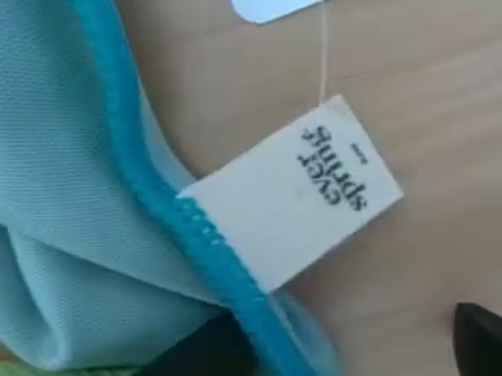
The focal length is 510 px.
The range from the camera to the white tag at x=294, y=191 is 9.2 centimeters.
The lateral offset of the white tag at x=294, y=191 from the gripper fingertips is 1.3 centimeters to the left.
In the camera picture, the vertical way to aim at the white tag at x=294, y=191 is up.
